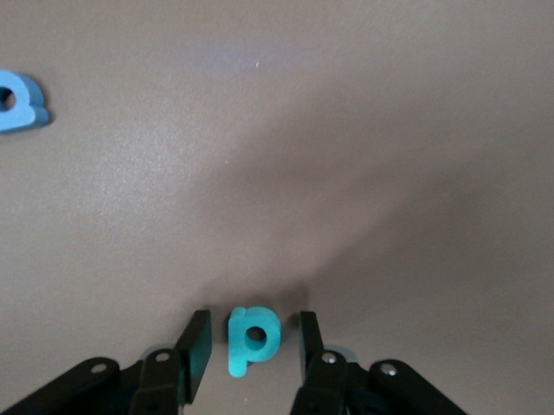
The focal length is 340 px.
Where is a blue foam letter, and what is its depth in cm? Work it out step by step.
Position in the image: (18, 102)
Endpoints: (25, 74), (25, 130)
Size in the image = 130 − 74 = 56 px
Physical size ≈ 2.3 cm
Distance = focal length × physical size ÷ size in the image = 340 × 2.3 ÷ 56 = 14.0 cm
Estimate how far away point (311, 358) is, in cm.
12.0
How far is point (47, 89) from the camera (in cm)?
14.5
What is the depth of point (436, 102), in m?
0.148
